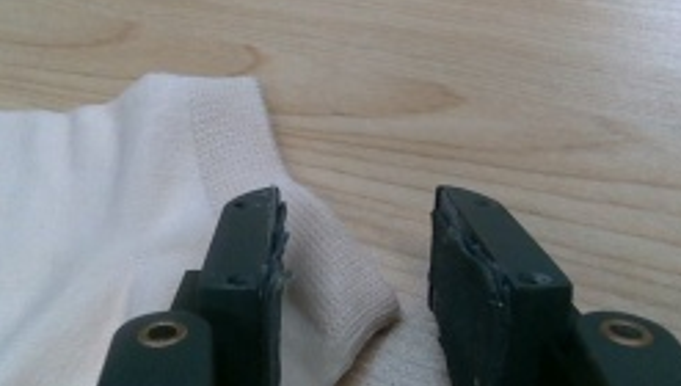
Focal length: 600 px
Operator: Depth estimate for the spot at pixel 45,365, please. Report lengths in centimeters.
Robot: Approximately 9.9 centimetres
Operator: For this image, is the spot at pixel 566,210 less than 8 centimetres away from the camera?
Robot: No
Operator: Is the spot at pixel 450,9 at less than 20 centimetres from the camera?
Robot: Yes
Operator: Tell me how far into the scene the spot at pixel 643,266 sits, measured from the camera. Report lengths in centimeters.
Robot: Approximately 10.9 centimetres
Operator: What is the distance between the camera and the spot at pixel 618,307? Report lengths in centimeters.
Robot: Approximately 10.5 centimetres
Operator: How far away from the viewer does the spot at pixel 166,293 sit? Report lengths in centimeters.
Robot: Approximately 9.7 centimetres
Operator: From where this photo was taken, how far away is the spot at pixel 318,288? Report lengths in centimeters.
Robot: Approximately 9.6 centimetres
